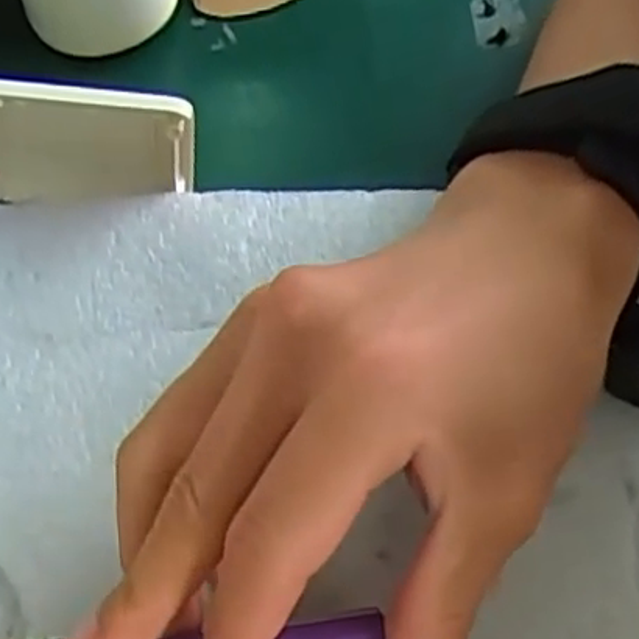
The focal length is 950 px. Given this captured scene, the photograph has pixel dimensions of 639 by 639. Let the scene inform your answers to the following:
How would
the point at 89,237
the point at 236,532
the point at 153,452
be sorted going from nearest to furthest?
the point at 236,532 → the point at 153,452 → the point at 89,237

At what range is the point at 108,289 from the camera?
0.282 metres

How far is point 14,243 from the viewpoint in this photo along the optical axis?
0.965ft

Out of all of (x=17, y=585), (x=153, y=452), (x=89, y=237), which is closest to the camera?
(x=153, y=452)

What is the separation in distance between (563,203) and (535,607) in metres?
0.098

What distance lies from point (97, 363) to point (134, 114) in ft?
0.243

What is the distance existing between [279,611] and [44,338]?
13.3 cm

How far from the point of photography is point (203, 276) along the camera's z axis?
28.7 centimetres

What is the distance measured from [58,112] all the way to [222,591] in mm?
168

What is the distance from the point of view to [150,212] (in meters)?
0.298

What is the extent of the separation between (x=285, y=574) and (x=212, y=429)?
0.034m

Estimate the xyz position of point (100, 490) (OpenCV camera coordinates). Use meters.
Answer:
(-0.059, 0.045, 0.246)

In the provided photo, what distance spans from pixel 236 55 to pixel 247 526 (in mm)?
238

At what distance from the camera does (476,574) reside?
197 millimetres

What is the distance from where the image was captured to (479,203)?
9.34 inches

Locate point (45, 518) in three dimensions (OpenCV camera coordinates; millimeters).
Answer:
(-72, 52, 241)

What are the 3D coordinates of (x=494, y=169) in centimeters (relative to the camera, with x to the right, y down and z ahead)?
(4.3, -3.6, 24.8)

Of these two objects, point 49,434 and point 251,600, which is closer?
point 251,600

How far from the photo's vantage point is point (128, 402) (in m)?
0.262

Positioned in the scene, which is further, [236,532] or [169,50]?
[169,50]

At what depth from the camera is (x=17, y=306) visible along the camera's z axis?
0.917 ft

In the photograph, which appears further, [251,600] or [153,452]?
[153,452]

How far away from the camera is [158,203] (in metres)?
0.301
